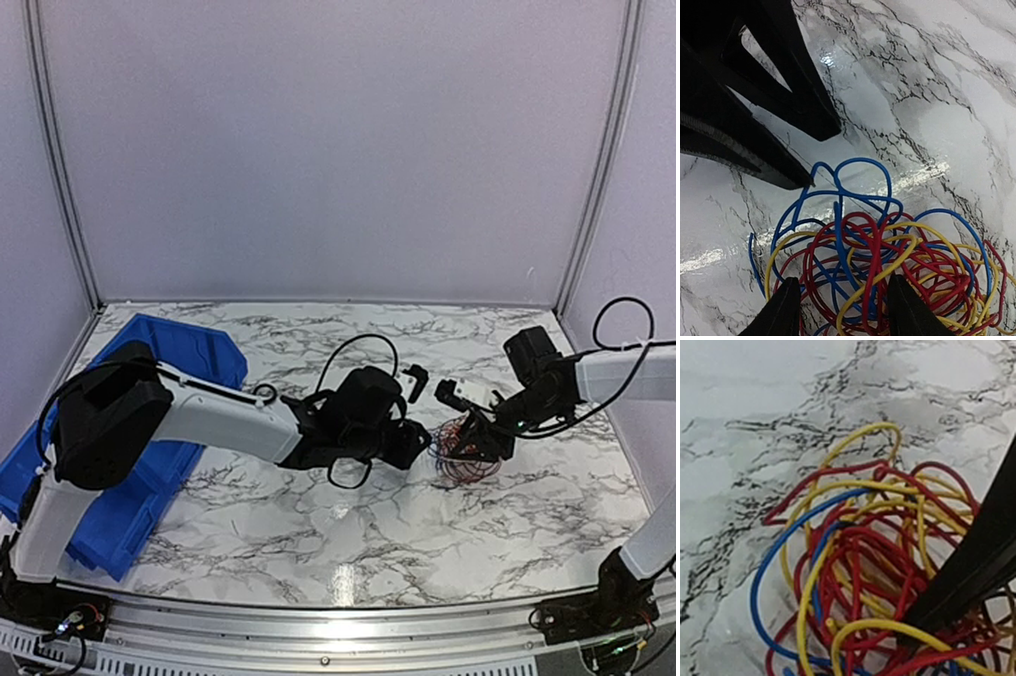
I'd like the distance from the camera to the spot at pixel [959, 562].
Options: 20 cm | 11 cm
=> 11 cm
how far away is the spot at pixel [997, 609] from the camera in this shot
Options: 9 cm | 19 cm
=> 19 cm
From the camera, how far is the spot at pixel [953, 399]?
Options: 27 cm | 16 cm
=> 27 cm
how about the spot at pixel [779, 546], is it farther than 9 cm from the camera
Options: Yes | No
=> Yes
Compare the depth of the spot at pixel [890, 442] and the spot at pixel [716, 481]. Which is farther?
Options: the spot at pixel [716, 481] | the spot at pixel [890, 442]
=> the spot at pixel [890, 442]
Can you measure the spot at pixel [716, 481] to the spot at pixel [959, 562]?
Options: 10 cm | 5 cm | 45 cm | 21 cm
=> 10 cm
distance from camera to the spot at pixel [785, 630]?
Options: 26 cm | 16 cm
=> 16 cm
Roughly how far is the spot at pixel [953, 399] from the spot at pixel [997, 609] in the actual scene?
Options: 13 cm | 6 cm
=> 13 cm
